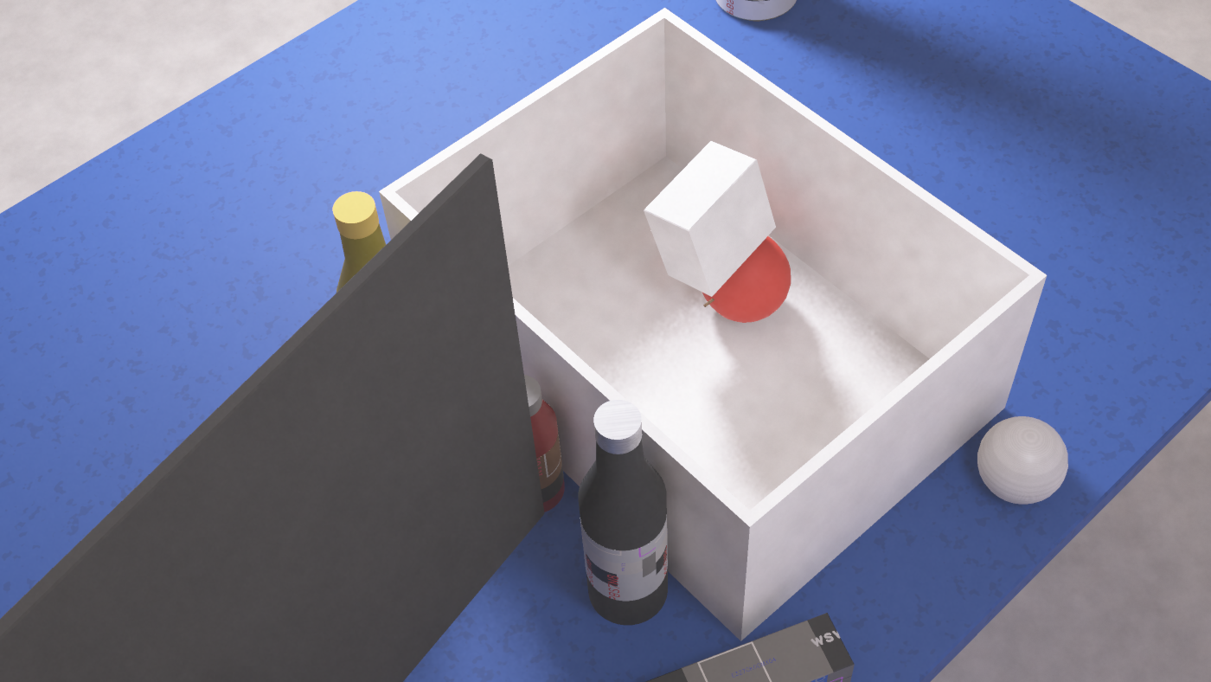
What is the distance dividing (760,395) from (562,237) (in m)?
0.241

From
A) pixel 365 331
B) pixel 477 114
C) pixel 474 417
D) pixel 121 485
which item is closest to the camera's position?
pixel 365 331

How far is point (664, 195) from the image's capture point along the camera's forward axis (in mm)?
1143

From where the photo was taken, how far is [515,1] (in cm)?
150.9

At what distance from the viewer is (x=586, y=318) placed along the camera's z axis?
4.128ft

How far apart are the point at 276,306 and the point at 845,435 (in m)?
0.548

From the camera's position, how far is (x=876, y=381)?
3.961ft

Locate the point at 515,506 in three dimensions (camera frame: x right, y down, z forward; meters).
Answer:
(-0.062, 0.114, 1.012)

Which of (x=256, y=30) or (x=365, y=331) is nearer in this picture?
(x=365, y=331)

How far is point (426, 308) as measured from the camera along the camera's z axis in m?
0.781

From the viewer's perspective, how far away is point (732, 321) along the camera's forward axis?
1.250m

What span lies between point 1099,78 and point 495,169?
2.005ft

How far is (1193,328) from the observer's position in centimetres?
123.0

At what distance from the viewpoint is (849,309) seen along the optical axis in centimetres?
125.2

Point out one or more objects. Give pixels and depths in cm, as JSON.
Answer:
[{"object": "bottle", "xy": [624, 521], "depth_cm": 97.3}]

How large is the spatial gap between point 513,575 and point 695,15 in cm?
64.6

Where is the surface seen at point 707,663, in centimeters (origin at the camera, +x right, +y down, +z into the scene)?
(7.1, 22.6, 103.1)

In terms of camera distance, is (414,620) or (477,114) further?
(477,114)
